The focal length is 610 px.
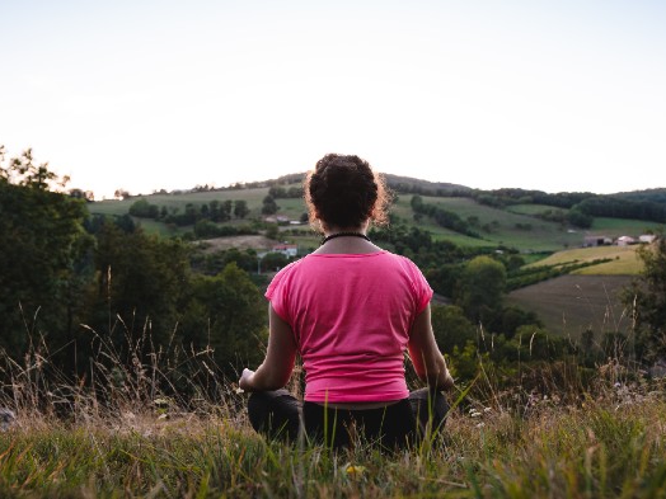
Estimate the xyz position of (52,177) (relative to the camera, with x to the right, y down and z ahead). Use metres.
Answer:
(-11.87, -3.07, 25.71)

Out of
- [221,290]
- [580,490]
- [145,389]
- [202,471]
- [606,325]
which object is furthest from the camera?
[221,290]

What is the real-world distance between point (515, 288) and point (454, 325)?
32794 millimetres

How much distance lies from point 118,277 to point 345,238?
92.8 feet

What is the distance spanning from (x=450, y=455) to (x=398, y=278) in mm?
822

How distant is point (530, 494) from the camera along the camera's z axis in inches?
59.4

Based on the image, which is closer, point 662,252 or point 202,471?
point 202,471

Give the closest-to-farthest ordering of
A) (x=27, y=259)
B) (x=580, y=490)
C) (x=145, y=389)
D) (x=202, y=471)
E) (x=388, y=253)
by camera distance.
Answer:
(x=580, y=490) → (x=202, y=471) → (x=388, y=253) → (x=145, y=389) → (x=27, y=259)

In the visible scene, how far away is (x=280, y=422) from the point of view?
9.70ft

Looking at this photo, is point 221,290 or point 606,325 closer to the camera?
point 606,325

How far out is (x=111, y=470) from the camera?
9.16 feet

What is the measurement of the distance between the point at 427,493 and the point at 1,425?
11.7 feet

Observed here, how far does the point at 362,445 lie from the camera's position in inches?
108

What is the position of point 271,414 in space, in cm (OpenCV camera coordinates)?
(-30, 80, 294)

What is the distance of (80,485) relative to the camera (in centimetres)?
203

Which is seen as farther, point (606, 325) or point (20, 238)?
point (20, 238)

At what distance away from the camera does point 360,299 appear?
2.83m

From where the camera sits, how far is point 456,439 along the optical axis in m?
3.14

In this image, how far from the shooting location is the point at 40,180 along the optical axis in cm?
2541

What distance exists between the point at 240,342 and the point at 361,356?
33.0m

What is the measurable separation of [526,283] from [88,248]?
181ft

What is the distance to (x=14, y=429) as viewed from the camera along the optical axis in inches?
149

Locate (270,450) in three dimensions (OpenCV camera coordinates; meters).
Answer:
(-0.22, 0.69, 2.08)
